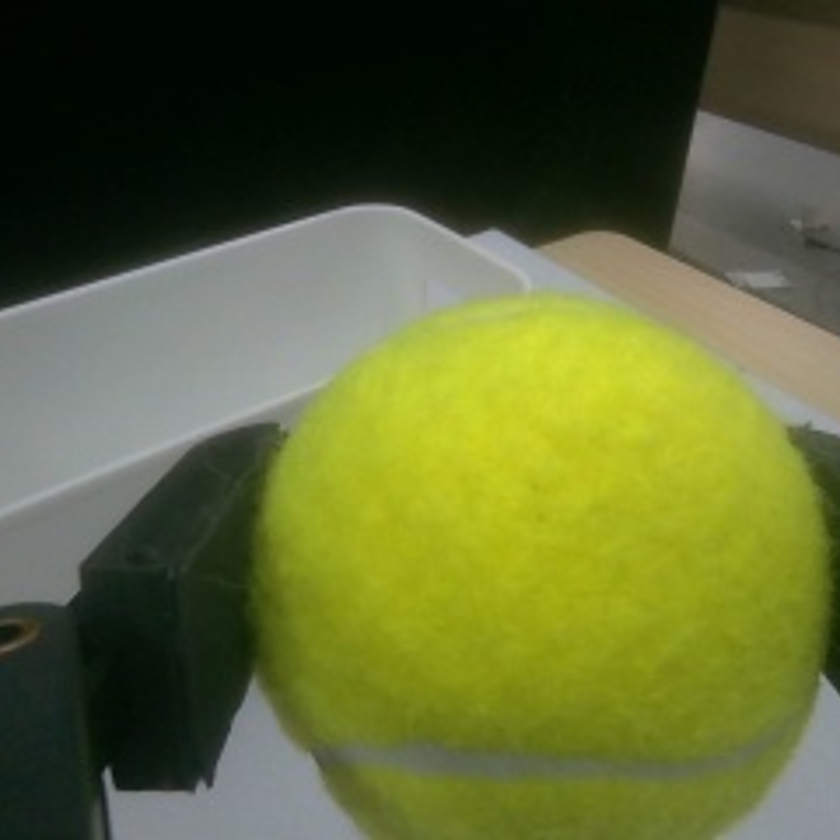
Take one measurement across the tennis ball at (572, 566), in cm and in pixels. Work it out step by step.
Real size ≈ 5.2 cm
Edges: (257, 566), (824, 566)
Size in the image = 824 - 257 = 567 px
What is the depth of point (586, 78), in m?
1.275
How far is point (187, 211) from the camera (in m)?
1.099
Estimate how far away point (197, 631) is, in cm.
6.0
